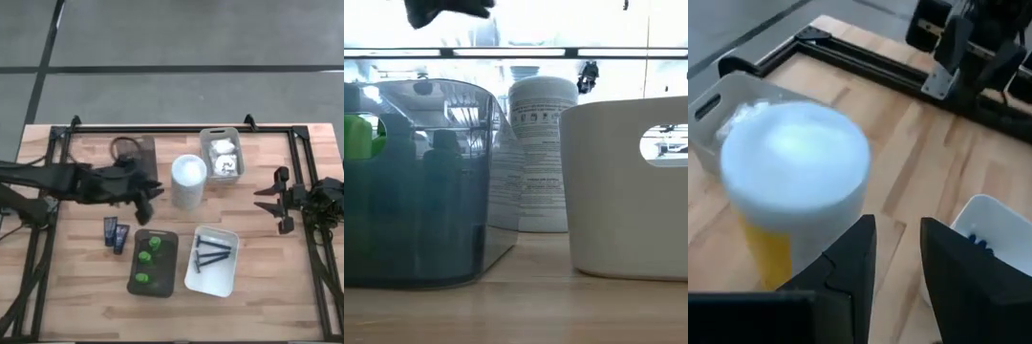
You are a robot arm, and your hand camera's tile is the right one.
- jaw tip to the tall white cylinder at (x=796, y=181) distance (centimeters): 10.9
